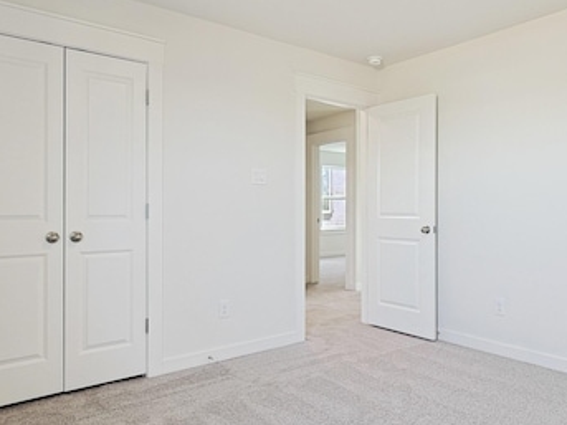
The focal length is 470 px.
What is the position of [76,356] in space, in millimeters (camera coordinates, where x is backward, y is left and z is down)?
(-3028, 1200, 860)

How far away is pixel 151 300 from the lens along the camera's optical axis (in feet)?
10.6

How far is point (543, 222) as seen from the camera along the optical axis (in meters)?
3.06

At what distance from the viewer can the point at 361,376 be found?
10.00 ft

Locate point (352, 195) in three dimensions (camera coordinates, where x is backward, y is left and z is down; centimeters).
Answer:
(-643, -100, -23)

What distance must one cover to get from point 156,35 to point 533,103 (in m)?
2.62

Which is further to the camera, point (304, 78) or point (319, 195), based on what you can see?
point (319, 195)

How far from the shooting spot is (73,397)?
9.64ft

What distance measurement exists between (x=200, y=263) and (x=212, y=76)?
4.37 ft

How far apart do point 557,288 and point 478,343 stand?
0.80 meters

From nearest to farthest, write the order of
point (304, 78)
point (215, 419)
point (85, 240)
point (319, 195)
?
point (215, 419) < point (85, 240) < point (304, 78) < point (319, 195)

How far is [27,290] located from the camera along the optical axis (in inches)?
113

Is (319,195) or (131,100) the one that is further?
(319,195)

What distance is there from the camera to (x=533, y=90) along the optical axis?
123 inches

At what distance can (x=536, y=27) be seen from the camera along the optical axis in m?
3.09

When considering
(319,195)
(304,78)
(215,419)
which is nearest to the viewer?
(215,419)

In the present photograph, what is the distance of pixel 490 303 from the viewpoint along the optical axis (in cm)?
343

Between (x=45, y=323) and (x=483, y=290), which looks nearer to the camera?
(x=45, y=323)

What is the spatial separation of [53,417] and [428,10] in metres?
3.26

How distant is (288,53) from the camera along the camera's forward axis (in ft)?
12.5

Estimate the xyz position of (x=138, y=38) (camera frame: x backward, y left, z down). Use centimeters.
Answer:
(-319, 90, -111)

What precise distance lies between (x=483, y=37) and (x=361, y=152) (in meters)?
1.56

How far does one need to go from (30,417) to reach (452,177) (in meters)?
3.19
